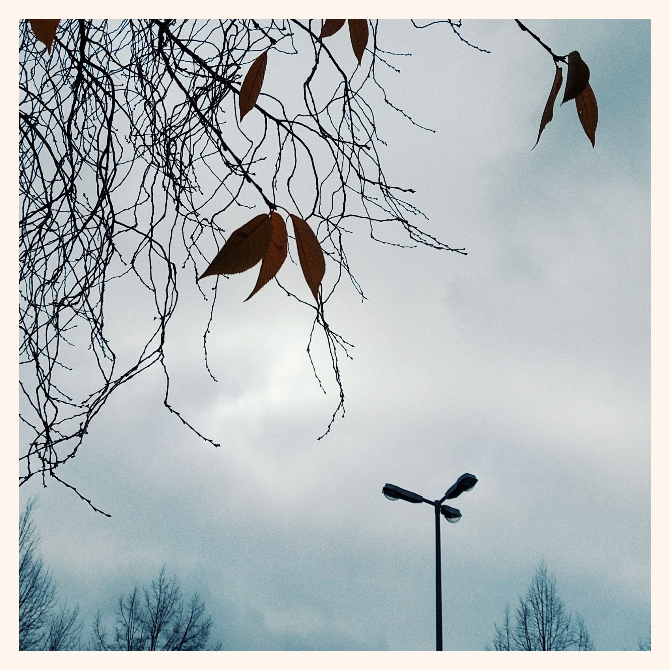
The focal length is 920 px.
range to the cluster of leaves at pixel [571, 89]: 917 mm
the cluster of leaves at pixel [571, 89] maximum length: 157 mm
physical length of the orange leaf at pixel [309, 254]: 81 mm
